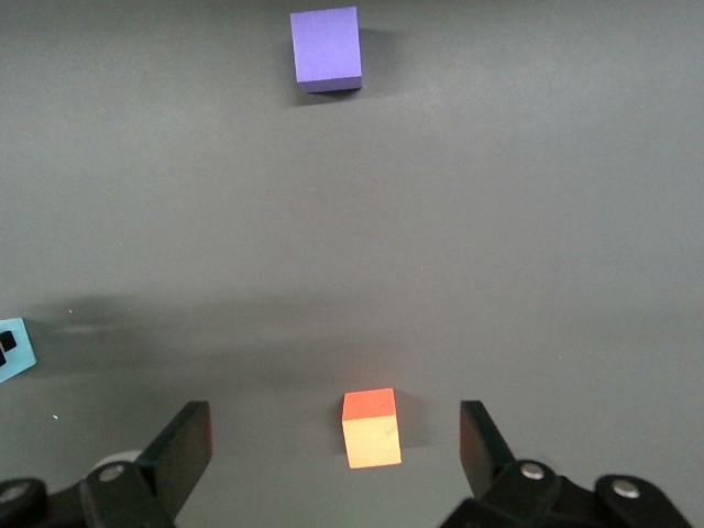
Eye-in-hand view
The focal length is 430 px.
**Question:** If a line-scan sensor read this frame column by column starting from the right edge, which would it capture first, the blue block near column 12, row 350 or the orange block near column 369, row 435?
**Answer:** The orange block.

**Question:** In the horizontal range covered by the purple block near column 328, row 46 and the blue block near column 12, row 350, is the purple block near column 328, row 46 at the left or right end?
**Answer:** Right.

